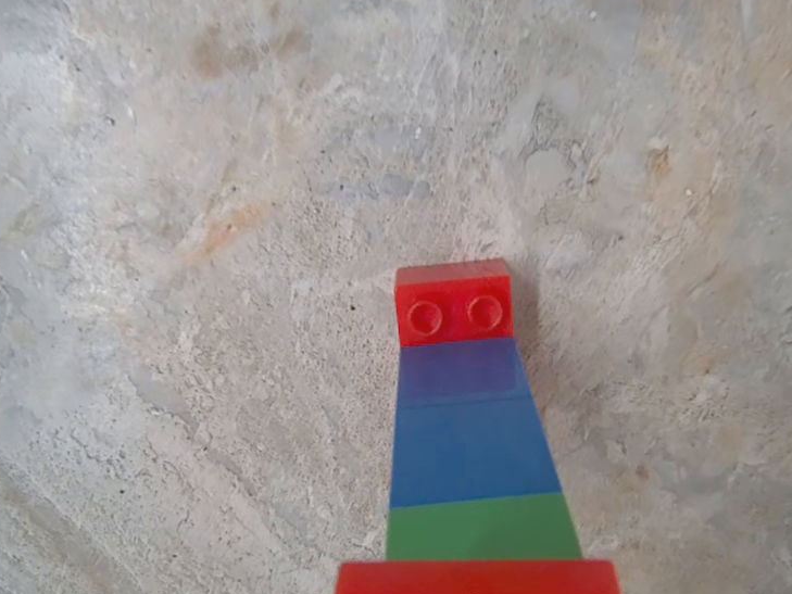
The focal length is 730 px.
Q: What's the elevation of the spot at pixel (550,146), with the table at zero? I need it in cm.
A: 0.0 cm
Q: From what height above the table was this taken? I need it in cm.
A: 21.2 cm
